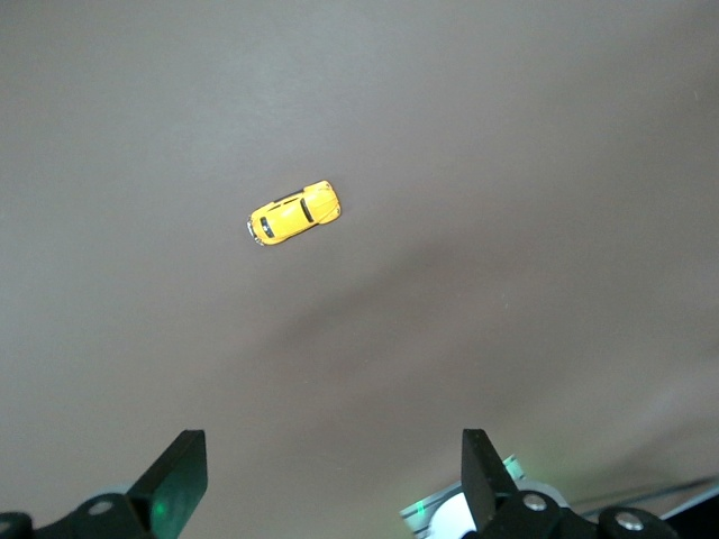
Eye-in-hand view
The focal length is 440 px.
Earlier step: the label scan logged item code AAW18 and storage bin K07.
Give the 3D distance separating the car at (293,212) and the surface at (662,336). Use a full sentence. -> The vector from the car at (293,212) to the surface at (662,336) has a length of 55.1 cm.
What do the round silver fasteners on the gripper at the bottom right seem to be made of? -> Shiny metal
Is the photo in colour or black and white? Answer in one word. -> Colour
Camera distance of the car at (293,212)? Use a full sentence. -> The car at (293,212) is at a depth of 49.3 cm.
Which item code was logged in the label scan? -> Item code AAW18
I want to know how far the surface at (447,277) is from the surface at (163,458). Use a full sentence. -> The surface at (447,277) and the surface at (163,458) sit about 47.5 cm from each other.
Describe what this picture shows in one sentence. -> A small yellow toy car sits on a plain grey surface, with black gripper fingers visible along the bottom edge.
